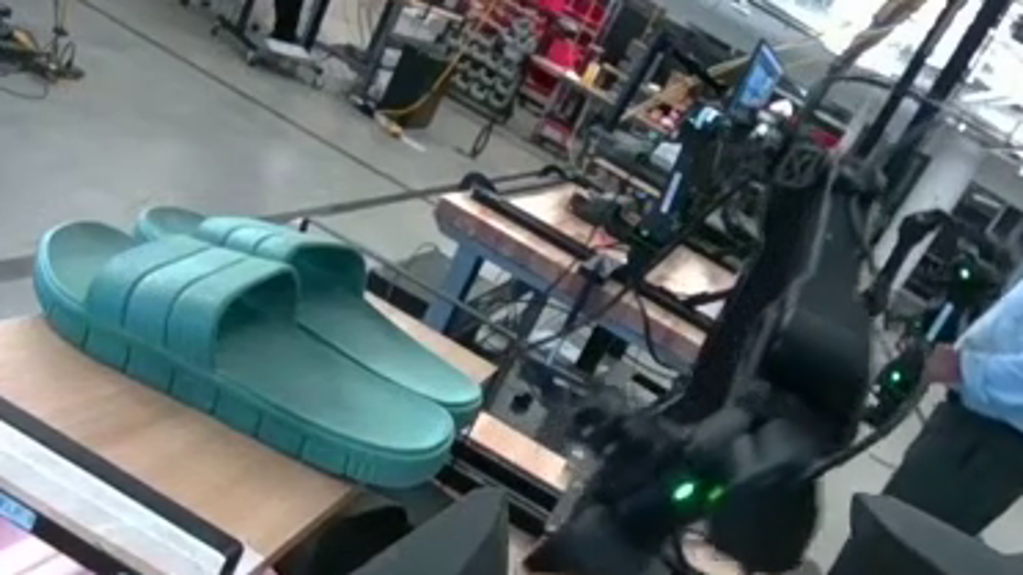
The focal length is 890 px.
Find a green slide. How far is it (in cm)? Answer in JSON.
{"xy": [174, 306], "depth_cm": 46.5}
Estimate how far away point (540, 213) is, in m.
2.059
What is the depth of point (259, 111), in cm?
474.0
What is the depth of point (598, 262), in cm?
181.4
